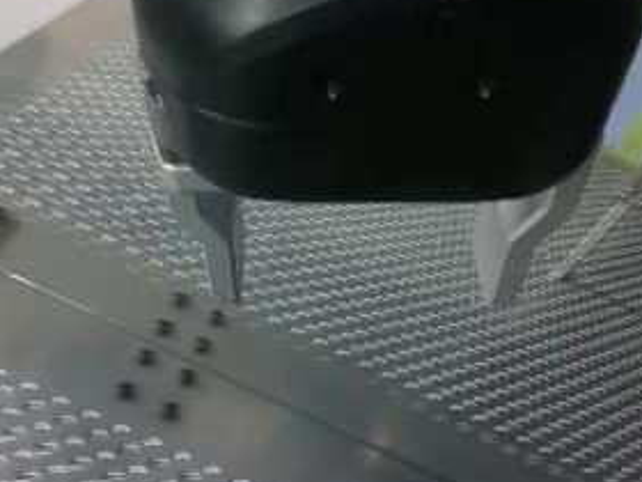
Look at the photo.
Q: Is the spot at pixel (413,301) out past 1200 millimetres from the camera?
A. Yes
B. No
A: B
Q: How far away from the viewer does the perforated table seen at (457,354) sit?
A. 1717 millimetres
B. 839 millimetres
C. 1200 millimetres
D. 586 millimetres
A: D
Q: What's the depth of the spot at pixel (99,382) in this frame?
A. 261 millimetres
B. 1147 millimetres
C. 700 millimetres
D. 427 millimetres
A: D
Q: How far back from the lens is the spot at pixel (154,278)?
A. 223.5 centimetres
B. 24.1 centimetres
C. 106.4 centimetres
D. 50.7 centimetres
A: D
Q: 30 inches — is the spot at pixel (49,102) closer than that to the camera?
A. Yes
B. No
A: A
